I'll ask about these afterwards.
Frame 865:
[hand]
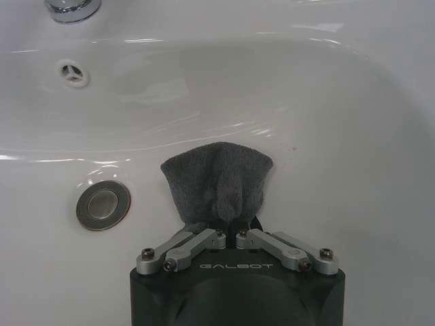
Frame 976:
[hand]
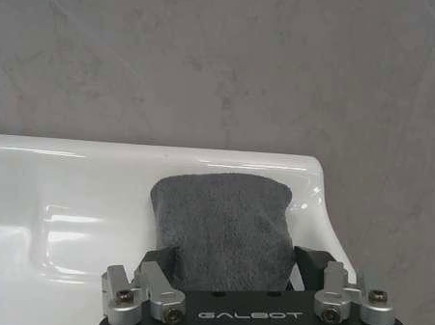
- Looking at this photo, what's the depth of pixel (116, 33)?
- 10.6 in
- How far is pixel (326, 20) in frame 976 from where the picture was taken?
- 11.0 in
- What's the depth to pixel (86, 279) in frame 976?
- 10.2 in
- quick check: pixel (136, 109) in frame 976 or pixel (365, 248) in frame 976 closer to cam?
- Pixel (136, 109) in frame 976
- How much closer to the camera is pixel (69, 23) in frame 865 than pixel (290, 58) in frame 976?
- 1.9 in
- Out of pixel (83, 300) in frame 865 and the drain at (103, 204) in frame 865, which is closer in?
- Pixel (83, 300) in frame 865
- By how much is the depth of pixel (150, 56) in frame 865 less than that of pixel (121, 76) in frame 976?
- 1.8 in
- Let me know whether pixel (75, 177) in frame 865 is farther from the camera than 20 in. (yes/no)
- No
